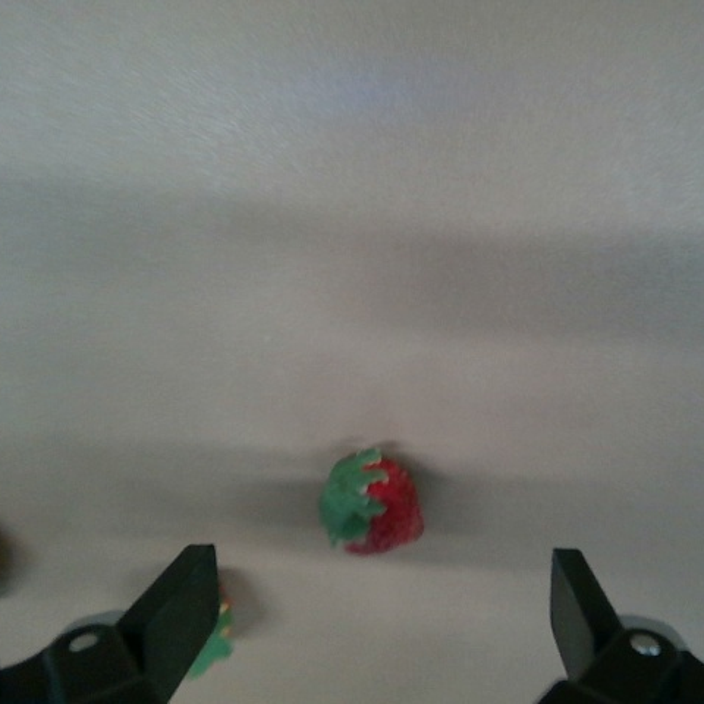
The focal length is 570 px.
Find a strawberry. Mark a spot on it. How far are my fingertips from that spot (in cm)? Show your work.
Where the fingertips would meet: pixel (390, 560), depth ≈ 16.4 cm
Strawberry: pixel (370, 509), depth ≈ 17.3 cm
Ahead = object depth − fingertip depth = 17.3 − 16.4 = 0.9 cm
Right of the fingertips ≈ -0.7 cm
Down from the fingertips ≈ -1.2 cm
Straight-line distance = √(ahead² + right² + down²) = √(0.9² + (-0.7)² + (-1.2)²) = 1.7 cm
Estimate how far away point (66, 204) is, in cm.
16.5
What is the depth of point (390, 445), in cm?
18.9
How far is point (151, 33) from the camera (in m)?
0.15
